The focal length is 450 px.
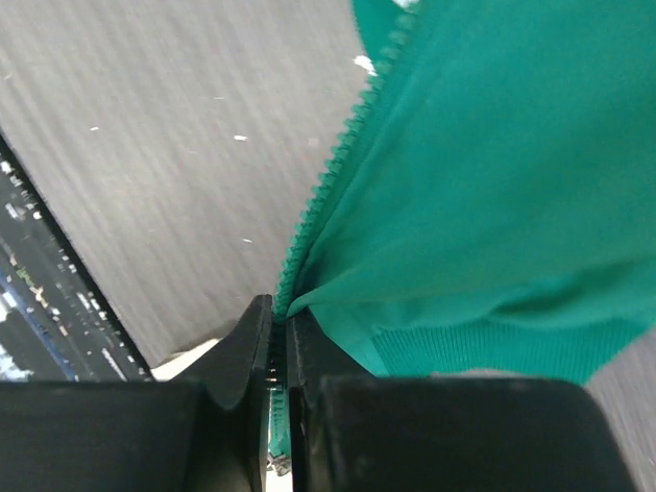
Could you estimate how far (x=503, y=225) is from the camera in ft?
0.546

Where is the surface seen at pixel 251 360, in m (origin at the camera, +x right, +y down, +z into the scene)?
(-0.015, 0.023, 0.089)

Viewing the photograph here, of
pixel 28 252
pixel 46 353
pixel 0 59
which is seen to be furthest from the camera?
pixel 46 353

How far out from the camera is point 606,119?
0.508ft

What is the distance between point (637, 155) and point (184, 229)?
18.7cm

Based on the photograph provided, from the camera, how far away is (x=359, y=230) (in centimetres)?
15.4

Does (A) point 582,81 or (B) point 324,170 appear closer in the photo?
(A) point 582,81

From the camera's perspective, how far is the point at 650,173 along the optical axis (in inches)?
6.20

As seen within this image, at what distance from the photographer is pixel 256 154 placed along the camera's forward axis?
196 mm

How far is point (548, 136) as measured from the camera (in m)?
0.158

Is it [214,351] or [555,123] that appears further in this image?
[555,123]

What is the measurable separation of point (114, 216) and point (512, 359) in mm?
202

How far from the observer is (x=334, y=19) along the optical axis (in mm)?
167

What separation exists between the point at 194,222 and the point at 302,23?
104 millimetres

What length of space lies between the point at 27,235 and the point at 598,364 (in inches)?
11.76

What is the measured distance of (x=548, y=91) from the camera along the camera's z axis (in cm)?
15.2

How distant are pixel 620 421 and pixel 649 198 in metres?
0.108

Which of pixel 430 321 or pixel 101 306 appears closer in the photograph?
pixel 430 321

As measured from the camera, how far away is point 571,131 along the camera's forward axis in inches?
6.19

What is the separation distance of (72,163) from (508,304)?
21.5 cm

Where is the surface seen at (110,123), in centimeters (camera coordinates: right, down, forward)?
(-10.4, -5.9, 20.7)

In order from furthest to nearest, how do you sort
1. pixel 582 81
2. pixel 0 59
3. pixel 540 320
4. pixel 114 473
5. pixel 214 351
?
pixel 0 59 → pixel 540 320 → pixel 582 81 → pixel 214 351 → pixel 114 473

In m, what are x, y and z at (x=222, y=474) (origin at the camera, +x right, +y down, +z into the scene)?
(-0.013, 0.028, 0.054)
